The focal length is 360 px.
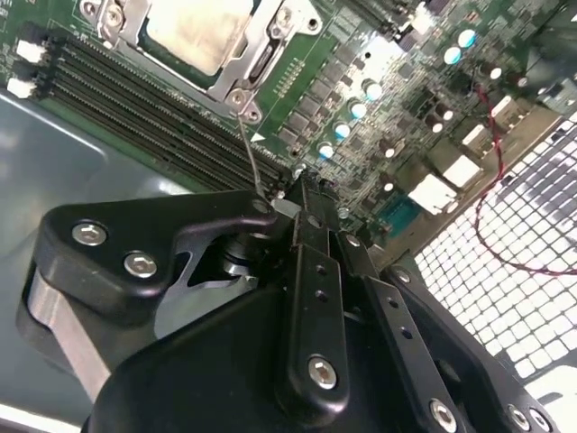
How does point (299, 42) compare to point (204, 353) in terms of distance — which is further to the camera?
point (299, 42)

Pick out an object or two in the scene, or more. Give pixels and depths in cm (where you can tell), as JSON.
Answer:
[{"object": "wire locking lever", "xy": [253, 162]}, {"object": "board", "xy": [396, 134], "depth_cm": 20.5}, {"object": "cpu", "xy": [194, 31], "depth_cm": 17.1}]

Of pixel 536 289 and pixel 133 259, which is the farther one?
pixel 536 289

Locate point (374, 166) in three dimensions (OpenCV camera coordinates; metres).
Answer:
(0.053, -0.029, 0.215)

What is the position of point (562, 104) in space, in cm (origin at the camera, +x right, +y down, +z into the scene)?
(12.9, -5.2, 16.6)

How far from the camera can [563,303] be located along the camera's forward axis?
0.125 metres

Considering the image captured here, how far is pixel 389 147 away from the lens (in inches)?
7.83

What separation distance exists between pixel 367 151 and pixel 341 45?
0.198 feet

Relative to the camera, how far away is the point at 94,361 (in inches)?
2.46

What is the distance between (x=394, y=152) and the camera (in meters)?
0.206

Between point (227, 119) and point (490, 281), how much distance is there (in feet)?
0.507

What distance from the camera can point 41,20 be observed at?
0.176 m

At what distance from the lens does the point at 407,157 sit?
21.2 cm

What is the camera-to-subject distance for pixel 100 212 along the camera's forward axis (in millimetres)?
77

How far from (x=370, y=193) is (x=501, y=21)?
0.110 m

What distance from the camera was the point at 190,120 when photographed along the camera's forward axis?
0.200 m

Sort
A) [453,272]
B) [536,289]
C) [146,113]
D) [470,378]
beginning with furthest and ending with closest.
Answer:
[146,113]
[453,272]
[536,289]
[470,378]

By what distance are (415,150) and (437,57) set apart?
0.167ft
